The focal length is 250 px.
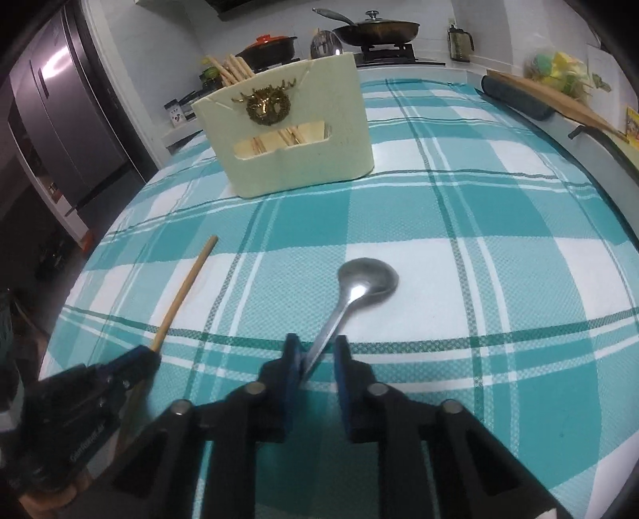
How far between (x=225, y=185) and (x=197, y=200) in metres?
0.04

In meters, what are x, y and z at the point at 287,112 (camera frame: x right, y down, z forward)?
(-0.023, -0.138, 0.174)

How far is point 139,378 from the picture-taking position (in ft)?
0.43

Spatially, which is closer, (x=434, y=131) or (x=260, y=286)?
(x=260, y=286)

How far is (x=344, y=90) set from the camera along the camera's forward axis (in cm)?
15.8

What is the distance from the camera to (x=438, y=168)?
0.685ft

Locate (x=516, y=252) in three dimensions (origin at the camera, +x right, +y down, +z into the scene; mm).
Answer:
(143, -17, 131)

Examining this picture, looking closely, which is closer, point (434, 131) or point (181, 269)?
point (181, 269)

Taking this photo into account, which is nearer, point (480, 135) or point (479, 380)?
point (479, 380)

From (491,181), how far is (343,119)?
153 mm

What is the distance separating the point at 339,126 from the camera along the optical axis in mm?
184

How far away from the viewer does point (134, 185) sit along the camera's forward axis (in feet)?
2.59

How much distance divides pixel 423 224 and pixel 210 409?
6.90 inches

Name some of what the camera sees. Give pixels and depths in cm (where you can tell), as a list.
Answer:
- chopstick (183, 290): 18.9 cm
- wooden board (558, 99)
- holder (288, 123): 18.3 cm
- pan (376, 28)
- metal spoon (367, 275): 13.8 cm
- fridge (60, 112)

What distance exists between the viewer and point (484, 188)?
177 mm

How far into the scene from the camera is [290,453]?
0.10 metres

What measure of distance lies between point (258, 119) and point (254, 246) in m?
0.12

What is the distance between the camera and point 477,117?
27.7cm
